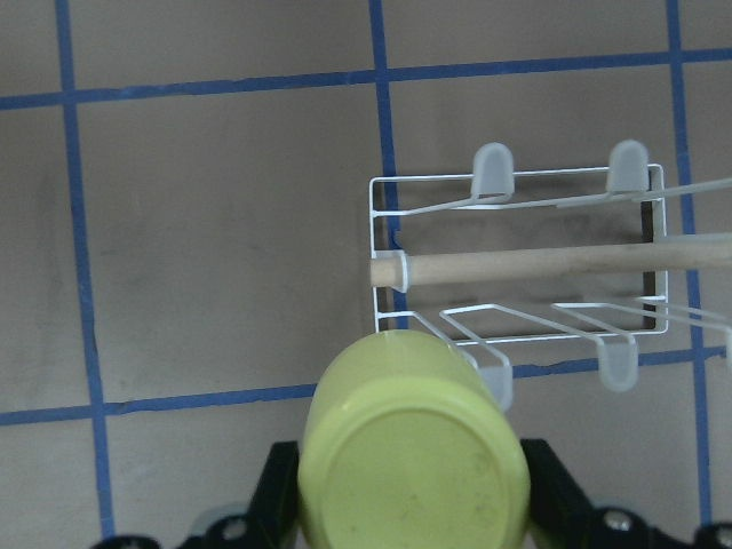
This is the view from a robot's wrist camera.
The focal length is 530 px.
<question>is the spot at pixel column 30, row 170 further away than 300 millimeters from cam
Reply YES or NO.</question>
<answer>YES.</answer>
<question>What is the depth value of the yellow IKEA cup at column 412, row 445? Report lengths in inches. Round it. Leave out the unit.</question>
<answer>5</answer>
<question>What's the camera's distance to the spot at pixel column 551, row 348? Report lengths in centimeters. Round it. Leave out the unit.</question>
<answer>42</answer>
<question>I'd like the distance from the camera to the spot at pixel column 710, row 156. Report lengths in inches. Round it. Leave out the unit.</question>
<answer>17</answer>
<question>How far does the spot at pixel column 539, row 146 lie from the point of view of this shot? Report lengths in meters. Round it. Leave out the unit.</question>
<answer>0.42</answer>
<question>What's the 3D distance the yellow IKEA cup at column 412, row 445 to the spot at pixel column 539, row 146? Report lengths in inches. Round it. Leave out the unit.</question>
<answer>13</answer>
